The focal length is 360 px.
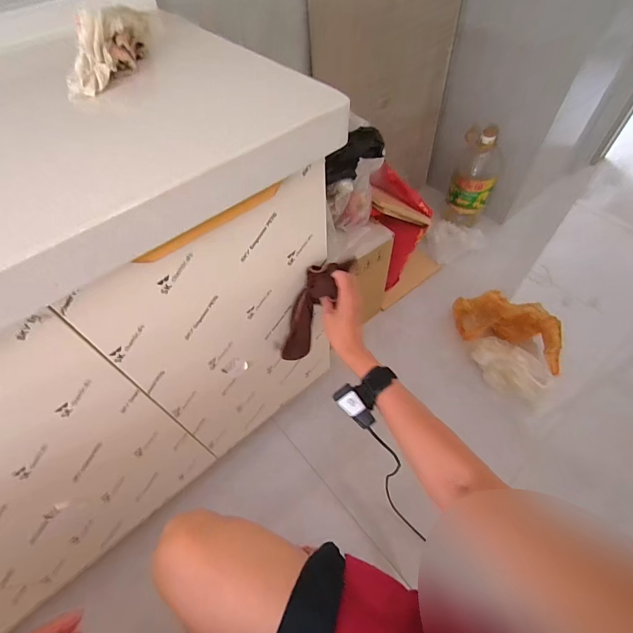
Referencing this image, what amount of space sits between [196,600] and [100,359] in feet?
0.963

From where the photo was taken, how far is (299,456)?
989 millimetres

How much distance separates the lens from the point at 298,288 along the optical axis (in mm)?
617

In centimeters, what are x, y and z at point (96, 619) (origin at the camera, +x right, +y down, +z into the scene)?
(-45.6, 62.7, 73.7)

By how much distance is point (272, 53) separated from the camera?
2.625ft

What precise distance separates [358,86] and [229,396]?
0.917m

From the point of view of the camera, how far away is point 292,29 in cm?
79.7

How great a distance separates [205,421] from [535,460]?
86.4 cm

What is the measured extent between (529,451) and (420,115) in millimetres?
1157

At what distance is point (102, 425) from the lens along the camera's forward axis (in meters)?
0.503

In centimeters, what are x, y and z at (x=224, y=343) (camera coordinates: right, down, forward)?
(-15.1, 4.4, 58.5)

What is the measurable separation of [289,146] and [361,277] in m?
0.612

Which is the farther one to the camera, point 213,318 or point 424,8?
point 424,8

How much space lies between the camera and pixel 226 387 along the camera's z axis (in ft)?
2.194

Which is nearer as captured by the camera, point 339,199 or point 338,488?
point 339,199

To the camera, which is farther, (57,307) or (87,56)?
(87,56)

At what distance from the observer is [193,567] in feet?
1.333

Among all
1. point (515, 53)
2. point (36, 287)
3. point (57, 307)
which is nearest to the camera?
point (36, 287)

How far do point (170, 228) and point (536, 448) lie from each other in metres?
1.052

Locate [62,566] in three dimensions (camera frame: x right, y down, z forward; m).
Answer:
(-0.475, 0.467, 0.665)

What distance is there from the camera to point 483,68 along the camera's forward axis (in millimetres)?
1168

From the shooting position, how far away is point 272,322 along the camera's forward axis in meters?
0.644

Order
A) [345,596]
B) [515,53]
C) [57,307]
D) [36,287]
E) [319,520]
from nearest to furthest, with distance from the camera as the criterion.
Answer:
[36,287] < [57,307] < [345,596] < [319,520] < [515,53]
